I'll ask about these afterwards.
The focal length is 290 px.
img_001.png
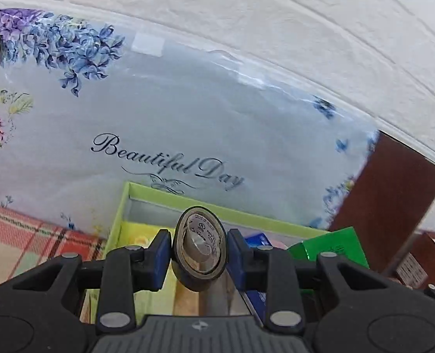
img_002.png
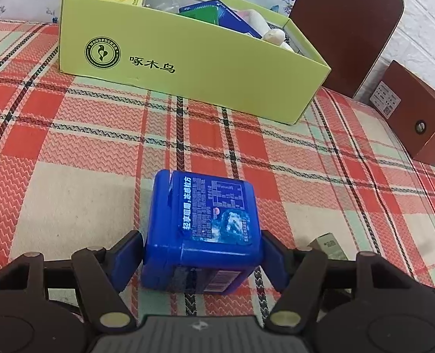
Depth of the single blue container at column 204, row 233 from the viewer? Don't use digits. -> fourteen centimetres
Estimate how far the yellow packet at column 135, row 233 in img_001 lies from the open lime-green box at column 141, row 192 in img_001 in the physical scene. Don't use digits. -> six centimetres
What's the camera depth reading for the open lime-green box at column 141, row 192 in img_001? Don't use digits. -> thirty-two centimetres
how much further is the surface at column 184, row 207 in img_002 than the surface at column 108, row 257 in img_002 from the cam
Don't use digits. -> three centimetres
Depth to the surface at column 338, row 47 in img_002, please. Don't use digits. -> forty-three centimetres
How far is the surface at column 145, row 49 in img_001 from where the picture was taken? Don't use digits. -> twenty-five centimetres
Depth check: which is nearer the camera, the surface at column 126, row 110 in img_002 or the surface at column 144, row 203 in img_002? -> the surface at column 144, row 203 in img_002
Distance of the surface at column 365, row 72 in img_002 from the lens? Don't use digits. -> forty-eight centimetres
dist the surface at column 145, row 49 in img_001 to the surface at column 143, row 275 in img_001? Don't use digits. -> twenty-two centimetres
